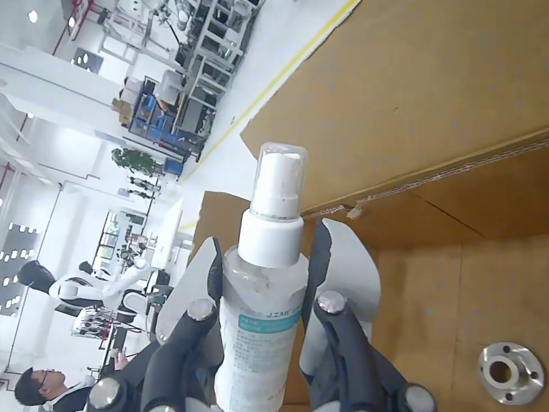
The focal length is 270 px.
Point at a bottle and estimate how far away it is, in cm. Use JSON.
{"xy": [264, 270], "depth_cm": 11.3}
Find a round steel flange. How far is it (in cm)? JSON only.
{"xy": [510, 373], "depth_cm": 22.9}
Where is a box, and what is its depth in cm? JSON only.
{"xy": [470, 112], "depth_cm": 15.1}
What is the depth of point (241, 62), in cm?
439.4
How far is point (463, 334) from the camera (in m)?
0.279
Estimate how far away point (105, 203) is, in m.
7.180
